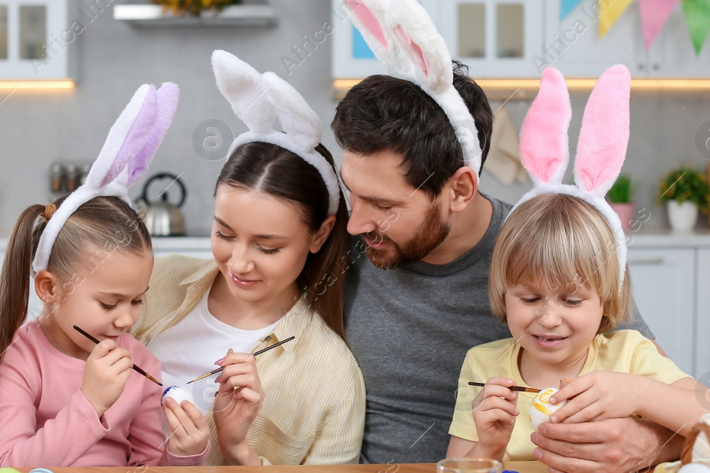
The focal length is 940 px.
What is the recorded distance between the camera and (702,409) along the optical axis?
1355 mm

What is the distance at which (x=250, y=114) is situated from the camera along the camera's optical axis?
1.80 m

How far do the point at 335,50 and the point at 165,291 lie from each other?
1.99 metres

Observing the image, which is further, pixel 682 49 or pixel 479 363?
pixel 682 49

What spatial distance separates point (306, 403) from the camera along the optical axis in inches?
68.5

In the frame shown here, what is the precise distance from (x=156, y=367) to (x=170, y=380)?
4.5 inches

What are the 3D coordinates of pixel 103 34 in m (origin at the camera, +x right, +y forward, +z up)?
(-1.05, 3.96, 0.85)

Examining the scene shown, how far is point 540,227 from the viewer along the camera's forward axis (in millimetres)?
1518

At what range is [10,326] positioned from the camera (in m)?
1.60

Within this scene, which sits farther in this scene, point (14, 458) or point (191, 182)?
point (191, 182)

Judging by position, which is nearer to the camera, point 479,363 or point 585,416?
point 585,416

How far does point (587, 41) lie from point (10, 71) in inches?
88.6

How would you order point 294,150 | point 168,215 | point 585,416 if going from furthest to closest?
point 168,215, point 294,150, point 585,416

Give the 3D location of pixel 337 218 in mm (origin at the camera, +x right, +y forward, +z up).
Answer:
(-36, 1871, 36)

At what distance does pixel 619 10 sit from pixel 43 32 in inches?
88.1

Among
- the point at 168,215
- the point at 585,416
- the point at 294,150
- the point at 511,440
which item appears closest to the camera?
the point at 585,416

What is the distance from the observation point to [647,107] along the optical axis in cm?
404

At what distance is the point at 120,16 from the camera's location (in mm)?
3745

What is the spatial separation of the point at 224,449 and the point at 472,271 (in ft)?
1.96

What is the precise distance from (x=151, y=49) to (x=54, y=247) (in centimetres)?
247

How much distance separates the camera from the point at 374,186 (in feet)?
5.63

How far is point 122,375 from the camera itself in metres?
1.44

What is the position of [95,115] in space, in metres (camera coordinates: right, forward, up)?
(-1.10, 3.98, 0.51)
